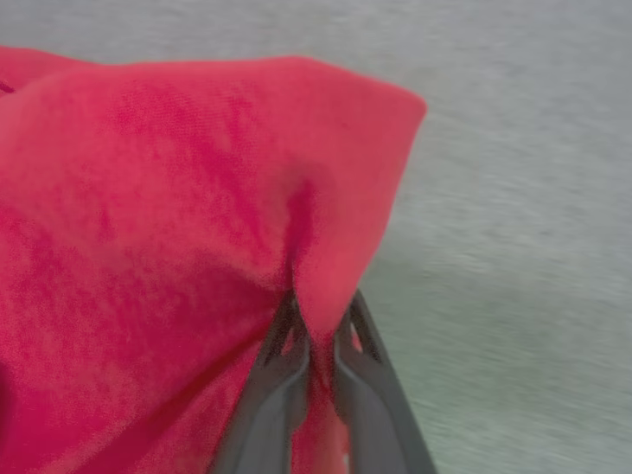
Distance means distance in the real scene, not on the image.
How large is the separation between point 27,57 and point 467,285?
0.639 ft

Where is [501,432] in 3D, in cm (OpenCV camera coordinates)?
(7.1, 7.5, 16.4)

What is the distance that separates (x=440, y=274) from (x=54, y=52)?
181 millimetres

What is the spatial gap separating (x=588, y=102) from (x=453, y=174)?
8.4 centimetres

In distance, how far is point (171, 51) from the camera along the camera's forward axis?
0.175m

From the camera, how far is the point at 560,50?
206mm

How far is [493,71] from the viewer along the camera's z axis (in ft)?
0.643

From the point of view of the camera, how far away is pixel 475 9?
8.02 inches

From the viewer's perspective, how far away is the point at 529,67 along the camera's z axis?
0.200 m

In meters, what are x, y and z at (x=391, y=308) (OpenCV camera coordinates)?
(0.029, 0.028, 0.166)

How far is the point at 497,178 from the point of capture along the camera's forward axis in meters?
0.183

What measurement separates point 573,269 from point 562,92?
8.5cm

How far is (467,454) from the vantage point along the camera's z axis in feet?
0.528

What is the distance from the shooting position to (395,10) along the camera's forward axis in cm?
19.6

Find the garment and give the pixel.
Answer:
(105, 243)
